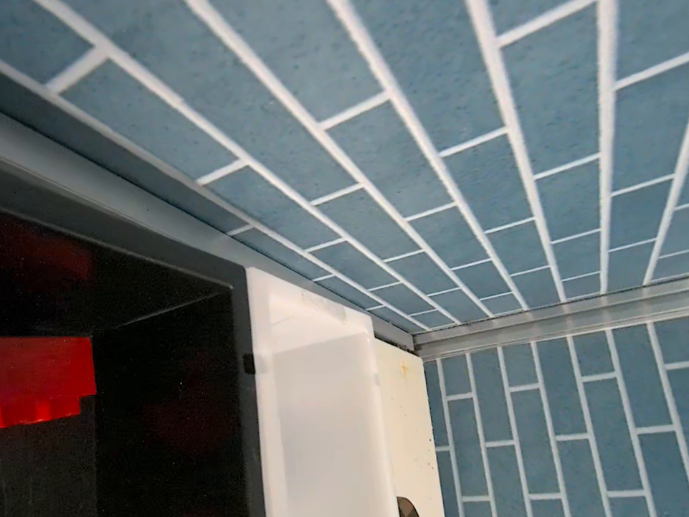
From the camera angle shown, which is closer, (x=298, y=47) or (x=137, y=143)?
(x=298, y=47)

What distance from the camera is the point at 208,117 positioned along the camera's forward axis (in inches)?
8.97

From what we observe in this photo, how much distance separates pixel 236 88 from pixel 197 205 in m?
0.102

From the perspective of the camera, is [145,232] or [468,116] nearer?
[145,232]

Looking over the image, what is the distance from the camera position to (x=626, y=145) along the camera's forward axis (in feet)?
1.006

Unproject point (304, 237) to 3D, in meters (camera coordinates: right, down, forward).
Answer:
(-0.032, -0.012, 0.360)

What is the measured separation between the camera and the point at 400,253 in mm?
411

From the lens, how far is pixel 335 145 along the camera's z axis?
0.860 ft

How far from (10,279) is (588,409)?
63.9cm

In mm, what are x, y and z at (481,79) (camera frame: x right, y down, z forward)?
(59, -73, 235)

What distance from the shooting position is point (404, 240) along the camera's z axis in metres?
0.387

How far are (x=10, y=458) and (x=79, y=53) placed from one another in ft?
0.473

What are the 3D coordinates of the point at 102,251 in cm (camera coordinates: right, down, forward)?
(-6.6, -0.2, 12.4)

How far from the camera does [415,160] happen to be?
0.286m

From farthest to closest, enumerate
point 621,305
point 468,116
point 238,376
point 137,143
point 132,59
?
1. point 621,305
2. point 468,116
3. point 137,143
4. point 132,59
5. point 238,376

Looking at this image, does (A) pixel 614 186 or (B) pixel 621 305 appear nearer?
(A) pixel 614 186

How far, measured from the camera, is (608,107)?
27.1 cm

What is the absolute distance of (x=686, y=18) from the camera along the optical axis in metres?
0.224

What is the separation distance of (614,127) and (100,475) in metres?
0.301

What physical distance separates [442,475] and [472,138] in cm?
50.8

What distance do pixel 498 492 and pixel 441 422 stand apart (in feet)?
0.347

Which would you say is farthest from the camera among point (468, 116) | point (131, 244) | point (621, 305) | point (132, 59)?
point (621, 305)

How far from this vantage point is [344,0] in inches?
7.31
